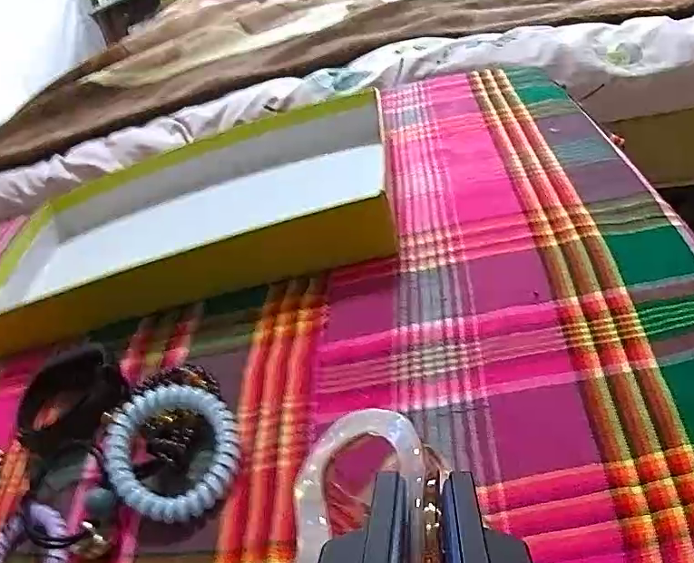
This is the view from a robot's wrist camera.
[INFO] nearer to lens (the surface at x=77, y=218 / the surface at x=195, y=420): the surface at x=195, y=420
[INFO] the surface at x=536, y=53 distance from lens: 0.64 meters
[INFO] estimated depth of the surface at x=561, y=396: 0.18 meters
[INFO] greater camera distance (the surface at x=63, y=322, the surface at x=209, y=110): the surface at x=209, y=110
